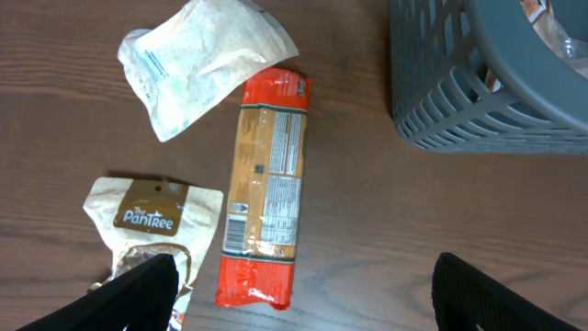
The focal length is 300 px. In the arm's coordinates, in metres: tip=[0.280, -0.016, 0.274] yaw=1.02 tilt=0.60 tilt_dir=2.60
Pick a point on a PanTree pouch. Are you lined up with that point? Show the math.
PanTree pouch: at (153, 216)
Where the gripper would land if lowered vertically: (295, 225)
Error right in the picture ≈ -0.166 m
Error up in the picture ≈ 0.008 m
Picture right, in the arm's axes = (cos(yaw), sin(yaw)) = (cos(1.02), sin(1.02)) = (0.523, 0.852)
Picture up, in the arm's axes = (-sin(yaw), cos(yaw)) = (-0.852, 0.523)
Move = error right × picture right + error up × picture up = -0.166 × (0.523, 0.852) + 0.008 × (-0.852, 0.523) = (-0.094, -0.137) m
Target = tip + move = (0.280, -0.016) + (-0.094, -0.137) = (0.186, -0.153) m
Length of the move = √((-0.094)² + (-0.137)²) = 0.166 m
Lined up (within 0.02 m)? 0.166 ≥ 0.02, so no
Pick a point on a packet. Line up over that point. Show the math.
Packet: at (255, 274)
Where the gripper would land if lowered vertically: (295, 225)
Error right in the picture ≈ -0.045 m
Error up in the picture ≈ -0.056 m
Picture right, in the arm's axes = (cos(yaw), sin(yaw)) = (cos(1.02), sin(1.02)) = (0.523, 0.852)
Picture up, in the arm's axes = (-sin(yaw), cos(yaw)) = (-0.852, 0.523)
Move = error right × picture right + error up × picture up = -0.045 × (0.523, 0.852) + (-0.056) × (-0.852, 0.523) = (0.024, -0.068) m
Target = tip + move = (0.280, -0.016) + (0.024, -0.068) = (0.304, -0.084) m
Length of the move = √(0.024² + (-0.068)²) = 0.072 m
Already lined up (within 0.02 m)? 0.072 ≥ 0.02, so no
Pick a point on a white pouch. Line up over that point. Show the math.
White pouch: at (188, 60)
Where the gripper would land if lowered vertically: (295, 225)
Error right in the picture ≈ -0.134 m
Error up in the picture ≈ 0.198 m
Picture right, in the arm's axes = (cos(yaw), sin(yaw)) = (cos(1.02), sin(1.02)) = (0.523, 0.852)
Picture up, in the arm's axes = (-sin(yaw), cos(yaw)) = (-0.852, 0.523)
Move = error right × picture right + error up × picture up = -0.134 × (0.523, 0.852) + 0.198 × (-0.852, 0.523) = (-0.239, -0.011) m
Target = tip + move = (0.280, -0.016) + (-0.239, -0.011) = (0.041, -0.027) m
Length of the move = √((-0.239)² + (-0.011)²) = 0.239 m
Already lined up (within 0.02 m)? 0.239 ≥ 0.02, so no
